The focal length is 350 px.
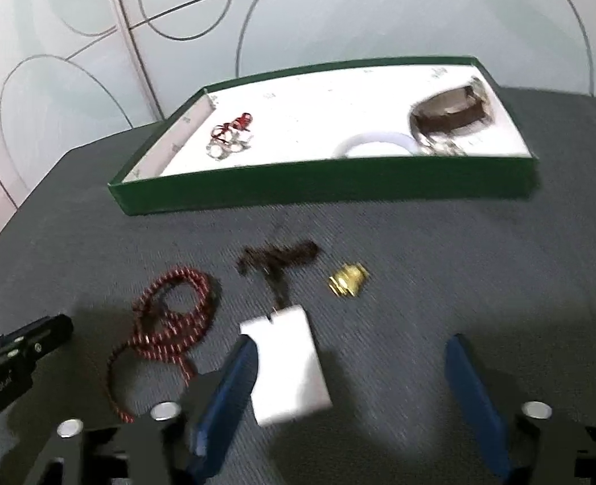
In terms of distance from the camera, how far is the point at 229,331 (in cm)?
18.4

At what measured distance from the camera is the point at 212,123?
0.394m

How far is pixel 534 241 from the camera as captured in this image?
172 mm

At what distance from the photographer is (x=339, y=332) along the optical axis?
16.7 centimetres

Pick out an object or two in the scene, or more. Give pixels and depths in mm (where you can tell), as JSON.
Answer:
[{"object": "dark cord", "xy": [279, 256]}, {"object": "white pendant", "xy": [288, 370], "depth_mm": 156}, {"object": "necklace", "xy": [171, 318]}, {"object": "tray", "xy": [331, 179], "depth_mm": 223}]

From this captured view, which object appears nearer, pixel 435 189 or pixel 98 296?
pixel 435 189

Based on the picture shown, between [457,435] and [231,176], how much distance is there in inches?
8.09

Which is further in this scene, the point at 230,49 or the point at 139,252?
the point at 230,49

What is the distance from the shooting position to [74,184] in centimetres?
40.7

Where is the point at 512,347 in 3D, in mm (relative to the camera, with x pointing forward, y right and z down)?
(135, 98, 49)

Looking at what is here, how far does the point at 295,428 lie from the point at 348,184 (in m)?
0.150

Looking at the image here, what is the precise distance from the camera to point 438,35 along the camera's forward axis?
1.149 feet

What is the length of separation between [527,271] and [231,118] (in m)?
0.343

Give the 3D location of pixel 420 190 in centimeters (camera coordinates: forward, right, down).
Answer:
(21.3, 7.8, -3.4)

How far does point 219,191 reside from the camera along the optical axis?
0.252m

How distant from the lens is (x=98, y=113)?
54.5 cm

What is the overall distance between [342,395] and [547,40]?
0.458 m
